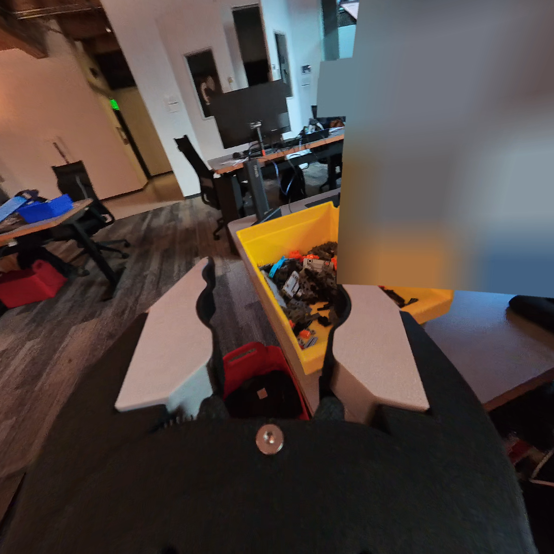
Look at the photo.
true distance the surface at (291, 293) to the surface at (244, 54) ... 477.2 cm
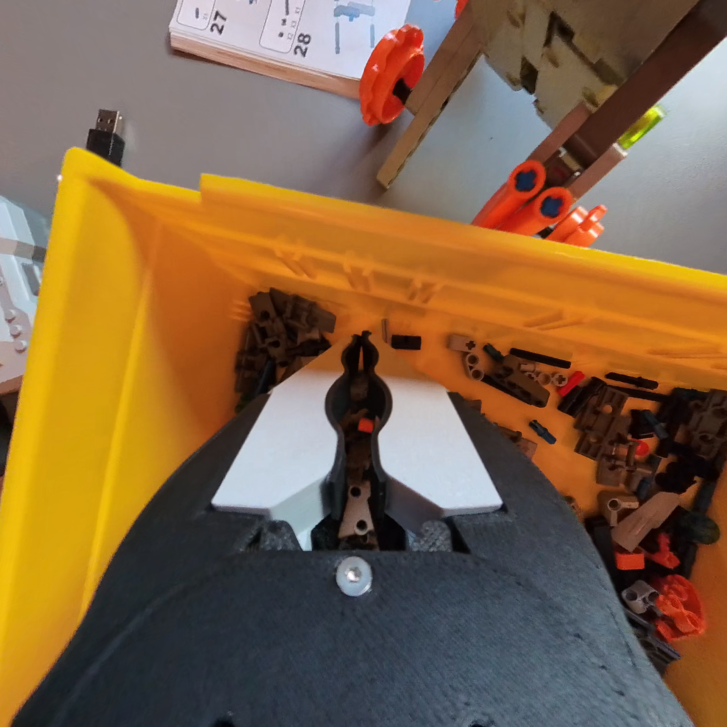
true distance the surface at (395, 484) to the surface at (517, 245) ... 6.1 cm
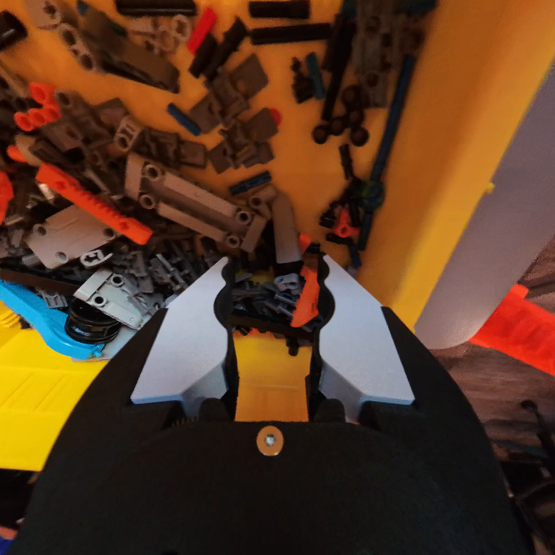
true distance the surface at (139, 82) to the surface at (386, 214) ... 13.1 cm
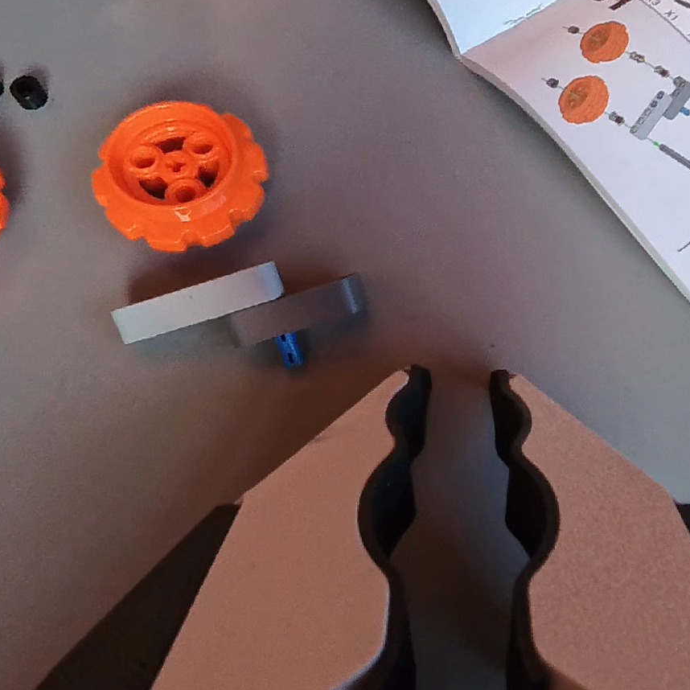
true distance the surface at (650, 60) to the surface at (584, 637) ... 16.9 cm
